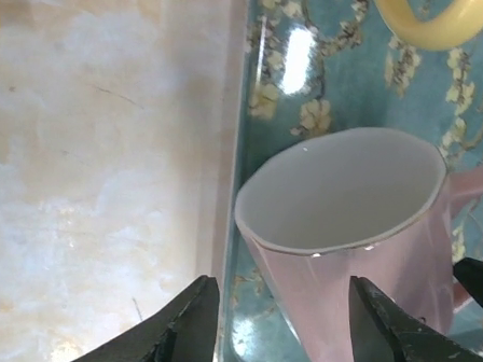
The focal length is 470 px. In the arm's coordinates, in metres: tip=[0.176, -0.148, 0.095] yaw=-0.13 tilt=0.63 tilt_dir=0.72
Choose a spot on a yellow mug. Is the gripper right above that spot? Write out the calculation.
Yellow mug: pixel (435, 35)
Going straight down, the gripper lands at: (243, 246)
Error right in the picture ≈ 0.042 m
Error up in the picture ≈ 0.075 m
Picture right, in the arm's axes = (cos(yaw), sin(yaw)) = (cos(-0.13), sin(-0.13)) = (0.992, -0.130)
Picture up, in the arm's axes = (-sin(yaw), cos(yaw)) = (0.130, 0.992)
Move = error right × picture right + error up × picture up = 0.042 × (0.992, -0.130) + 0.075 × (0.130, 0.992) = (0.051, 0.069) m
New position = tip + move = (0.176, -0.148) + (0.051, 0.069) = (0.227, -0.079) m
Distance to move = √(0.051² + 0.069²) = 0.086 m
Lined up (within 0.02 m)? 0.086 ≥ 0.02, so no
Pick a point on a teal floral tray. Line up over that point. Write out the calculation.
Teal floral tray: pixel (475, 96)
Going straight down, the gripper lands at: (243, 246)
Error right in the picture ≈ 0.151 m
Error up in the picture ≈ 0.043 m
Picture right, in the arm's axes = (cos(yaw), sin(yaw)) = (cos(-0.13), sin(-0.13)) = (0.992, -0.130)
Picture up, in the arm's axes = (-sin(yaw), cos(yaw)) = (0.130, 0.992)
Move = error right × picture right + error up × picture up = 0.151 × (0.992, -0.130) + 0.043 × (0.130, 0.992) = (0.155, 0.023) m
New position = tip + move = (0.176, -0.148) + (0.155, 0.023) = (0.331, -0.125) m
Distance to move = √(0.155² + 0.023²) = 0.157 m
Already lined up (within 0.02 m)? 0.157 ≥ 0.02, so no
